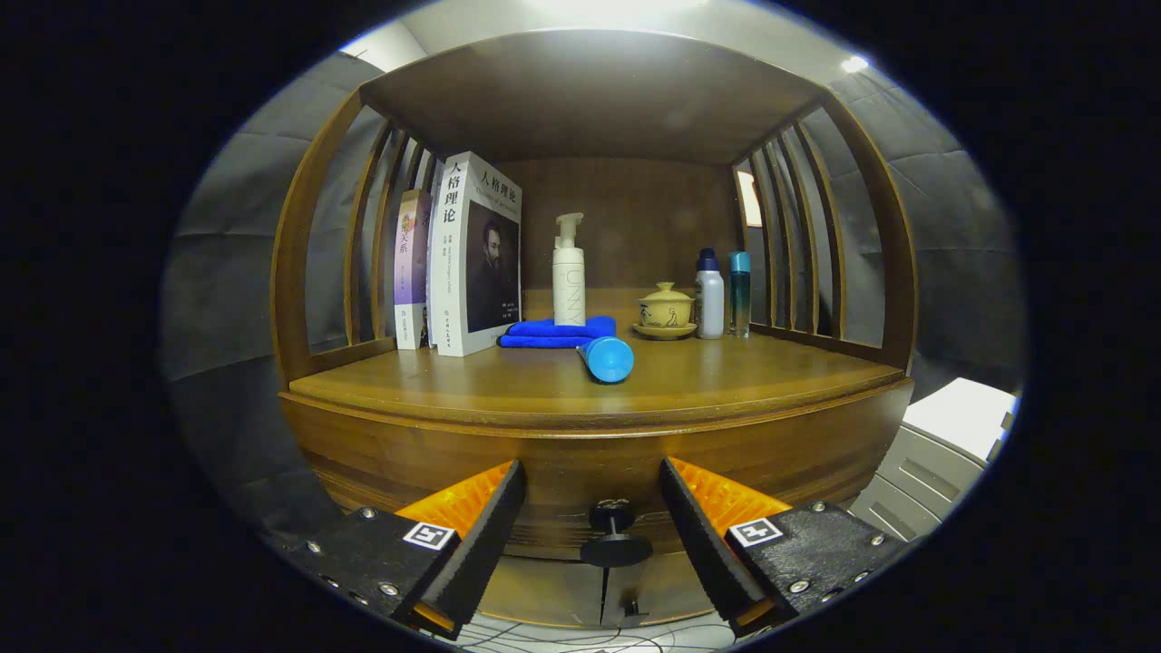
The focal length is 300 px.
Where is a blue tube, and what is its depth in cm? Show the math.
Location: (606, 357)
Edge pixels: (587, 370), (631, 349)
Apparent size = √((631 − 587)² + (370 − 349)²) = 49 px
Actual size ≈ 3.4 cm
Depth = focal length × actual size / apparent size = 300 × 3.4 / 49 = 20.8 cm
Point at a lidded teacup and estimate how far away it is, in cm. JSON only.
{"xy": [666, 310], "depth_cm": 36.3}
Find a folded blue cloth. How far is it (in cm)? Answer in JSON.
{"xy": [553, 334], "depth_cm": 34.5}
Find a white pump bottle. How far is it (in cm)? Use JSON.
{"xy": [569, 272], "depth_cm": 37.6}
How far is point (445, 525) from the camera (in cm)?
7.7
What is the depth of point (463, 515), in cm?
8.7
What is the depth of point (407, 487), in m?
0.147
